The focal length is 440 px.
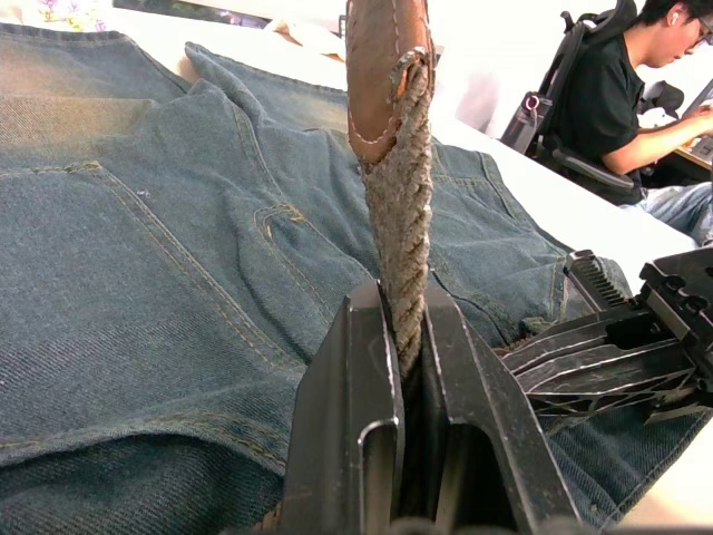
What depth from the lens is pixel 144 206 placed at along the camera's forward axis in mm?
221

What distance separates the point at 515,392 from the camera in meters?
0.065

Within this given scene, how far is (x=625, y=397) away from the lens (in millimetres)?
157

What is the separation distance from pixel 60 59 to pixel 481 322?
35.3 cm

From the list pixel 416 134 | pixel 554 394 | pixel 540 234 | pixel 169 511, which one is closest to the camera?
pixel 416 134

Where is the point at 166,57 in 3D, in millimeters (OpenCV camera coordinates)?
(-180, -199, 411)

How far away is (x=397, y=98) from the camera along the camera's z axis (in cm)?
7.3

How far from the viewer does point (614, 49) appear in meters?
1.218

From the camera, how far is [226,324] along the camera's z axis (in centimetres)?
18.2

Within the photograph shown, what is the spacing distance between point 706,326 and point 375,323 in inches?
5.58

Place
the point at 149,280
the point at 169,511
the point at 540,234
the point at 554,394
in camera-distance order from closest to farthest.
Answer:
the point at 169,511, the point at 554,394, the point at 149,280, the point at 540,234

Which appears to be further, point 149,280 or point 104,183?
point 104,183

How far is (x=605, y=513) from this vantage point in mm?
173

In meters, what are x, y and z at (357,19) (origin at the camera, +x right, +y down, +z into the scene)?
(0.000, -0.048, 0.084)

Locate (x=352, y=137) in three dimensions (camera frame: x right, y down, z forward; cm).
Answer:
(-0.1, -2.5, 8.4)

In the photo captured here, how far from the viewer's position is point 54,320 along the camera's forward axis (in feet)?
0.508

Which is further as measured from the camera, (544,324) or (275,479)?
(544,324)

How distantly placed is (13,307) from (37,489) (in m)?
0.070

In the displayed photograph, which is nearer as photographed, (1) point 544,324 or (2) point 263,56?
(1) point 544,324

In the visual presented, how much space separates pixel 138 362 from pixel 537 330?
19.6cm

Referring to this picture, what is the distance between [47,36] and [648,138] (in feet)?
4.705

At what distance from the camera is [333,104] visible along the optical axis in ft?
1.573

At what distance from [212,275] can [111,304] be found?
0.145 ft
